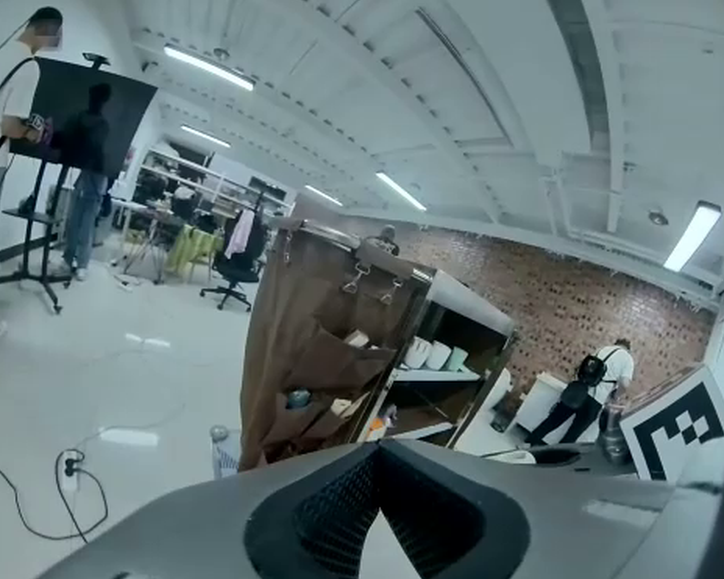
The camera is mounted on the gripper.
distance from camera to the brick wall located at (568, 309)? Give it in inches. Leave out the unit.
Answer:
98.4
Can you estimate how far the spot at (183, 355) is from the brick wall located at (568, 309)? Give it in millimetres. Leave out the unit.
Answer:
4107
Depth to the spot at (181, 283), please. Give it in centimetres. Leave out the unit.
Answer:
253.2
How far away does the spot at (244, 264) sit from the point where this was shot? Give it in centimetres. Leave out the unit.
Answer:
278.4
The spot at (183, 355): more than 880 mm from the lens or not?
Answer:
yes
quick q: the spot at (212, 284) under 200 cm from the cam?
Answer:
no
